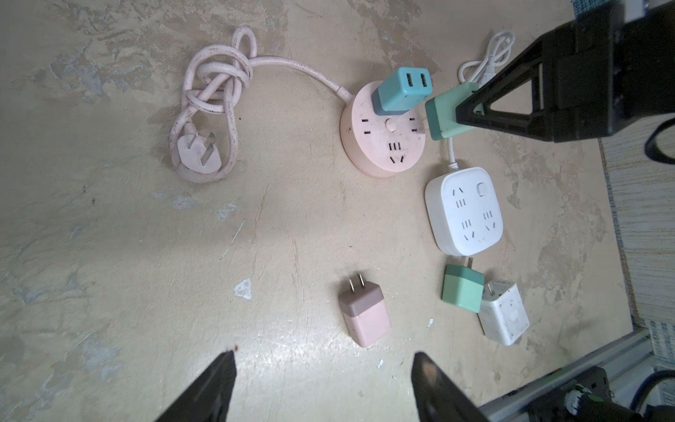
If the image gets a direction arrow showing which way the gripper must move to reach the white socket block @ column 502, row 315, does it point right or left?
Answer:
right
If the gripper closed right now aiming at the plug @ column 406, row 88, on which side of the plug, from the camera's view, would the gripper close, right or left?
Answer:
left
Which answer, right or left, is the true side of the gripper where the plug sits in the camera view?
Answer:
right
